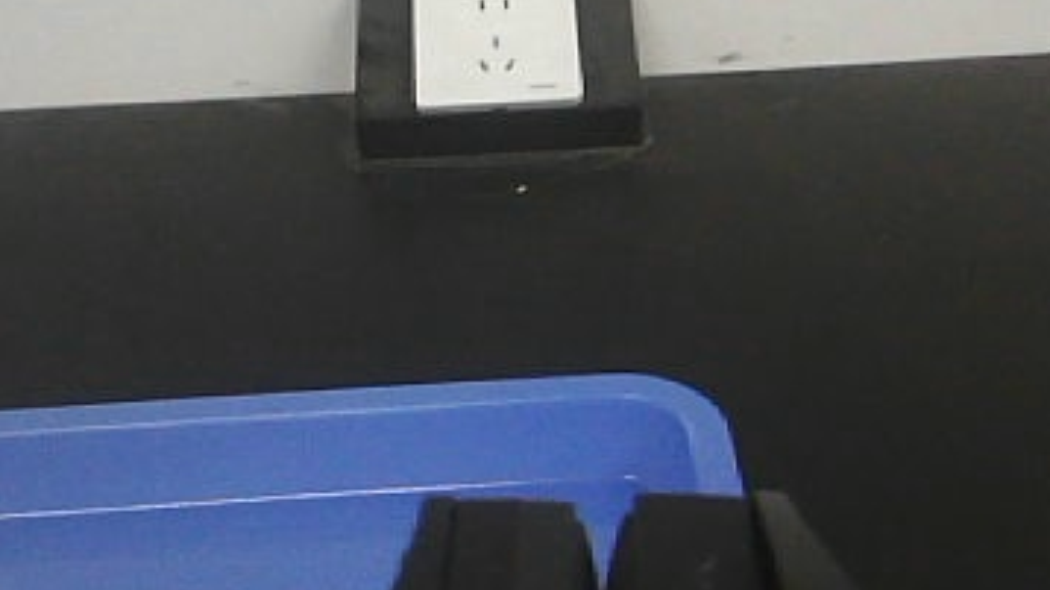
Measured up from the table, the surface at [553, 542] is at 273 millimetres.
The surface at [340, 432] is 28 millimetres above the table.
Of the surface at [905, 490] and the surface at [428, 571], the surface at [428, 571] is higher.
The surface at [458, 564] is 274 millimetres above the table.
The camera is 348 millimetres above the table.
